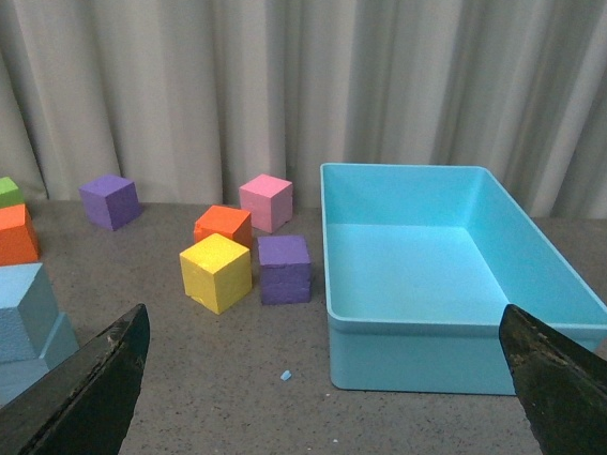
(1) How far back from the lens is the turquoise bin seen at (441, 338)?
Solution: 35.3 centimetres
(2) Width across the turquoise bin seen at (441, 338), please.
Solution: 27.9 centimetres
